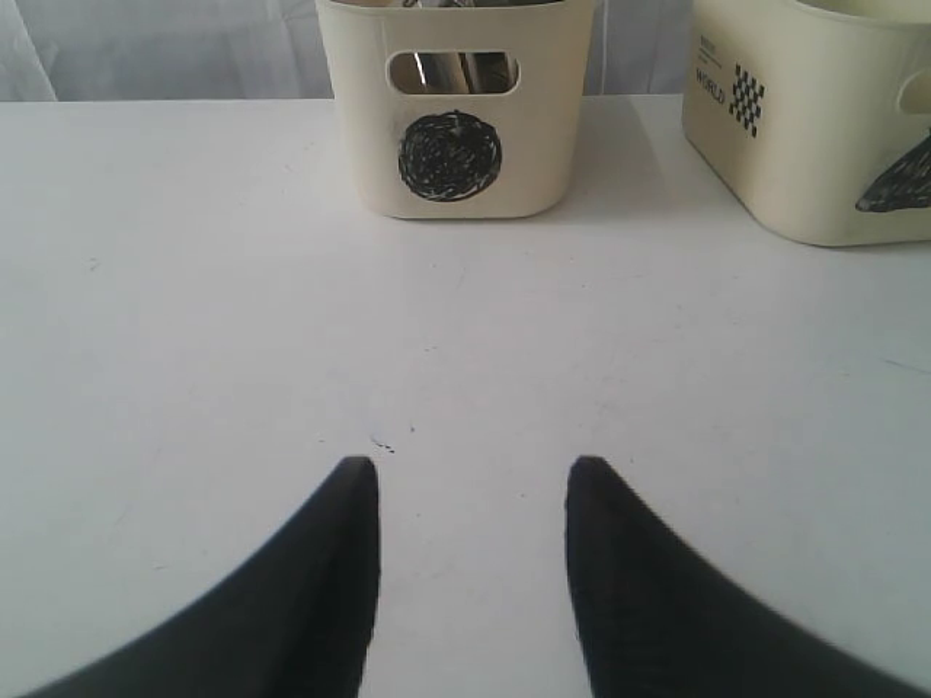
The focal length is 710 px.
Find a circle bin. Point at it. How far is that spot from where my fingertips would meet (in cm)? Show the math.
Where the fingertips would meet: at (473, 507), depth: about 12.0 cm
Circle bin: at (431, 156), depth: about 46.1 cm
Ahead = object depth - fingertip depth = 46.1 - 12.0 = 34.1 cm
Right of the fingertips: about -2.3 cm
Down from the fingertips: about -13.5 cm
Total distance = sqrt(ahead^2 + right^2 + down^2) = sqrt(34.1^2 + (-2.3)^2 + (-13.5)^2) = 36.7 cm
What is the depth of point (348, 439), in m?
0.336
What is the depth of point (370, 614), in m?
0.109
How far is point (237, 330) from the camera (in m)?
0.407
